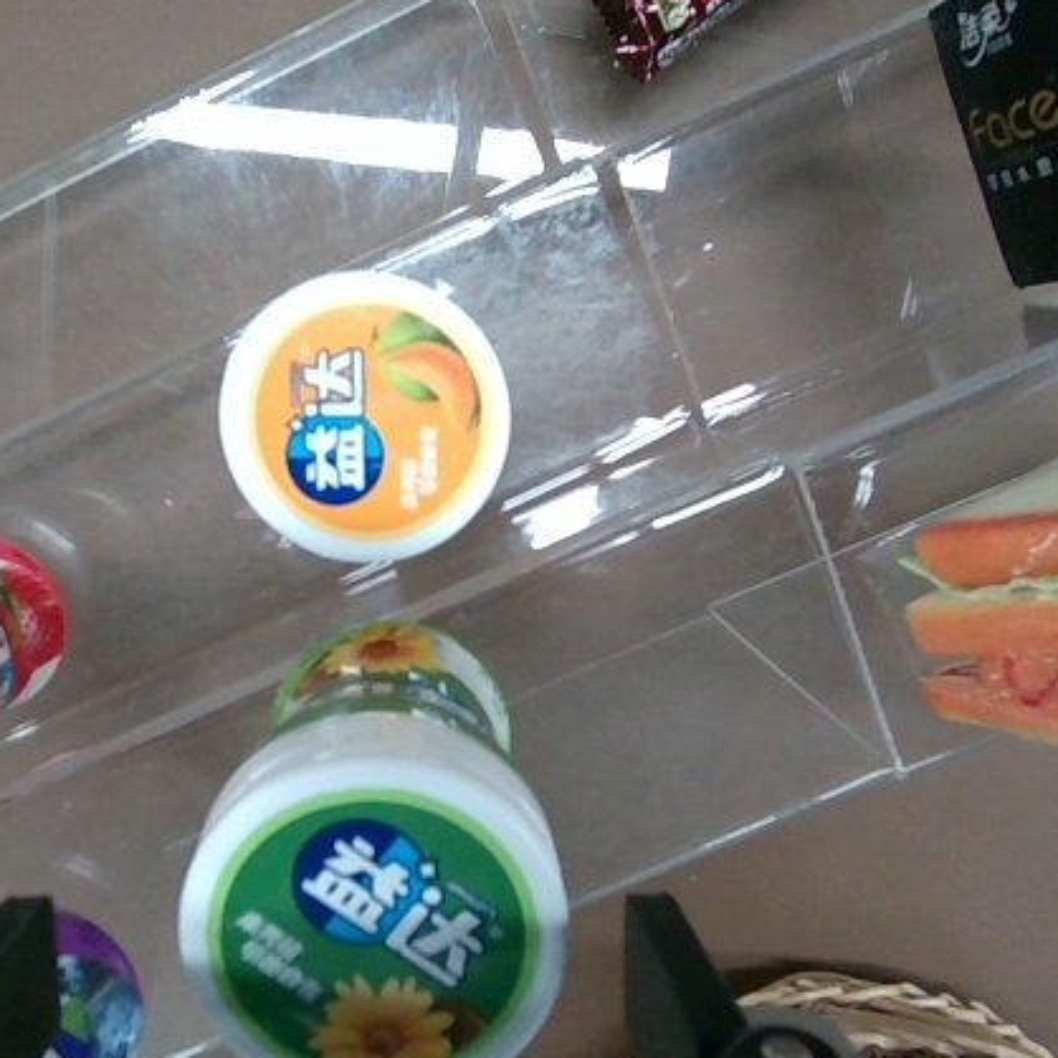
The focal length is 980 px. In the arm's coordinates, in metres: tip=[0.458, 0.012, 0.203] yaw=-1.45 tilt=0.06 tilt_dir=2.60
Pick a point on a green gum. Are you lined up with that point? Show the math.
Green gum: pixel (373, 909)
Where the gripper would land: (350, 905)
Error right in the image ≈ 0.005 m
Error up in the image ≈ 0.009 m
Image right, in the arm's axes = (cos(yaw), sin(yaw)) = (cos(-1.45), sin(-1.45)) = (0.121, -0.993)
Image up, in the arm's axes = (-sin(yaw), cos(yaw)) = (0.993, 0.121)
Move = error right × image right + error up × image up = 0.005 × (0.121, -0.993) + 0.009 × (0.993, 0.121) = (0.010, -0.004) m
Goal = tip + move = (0.458, 0.012) + (0.010, -0.004) = (0.468, 0.008) m
Distance to move = √(0.010² + (-0.004)²) = 0.011 m
Lined up (within 0.02 m)? 0.011 < 0.02, so yes
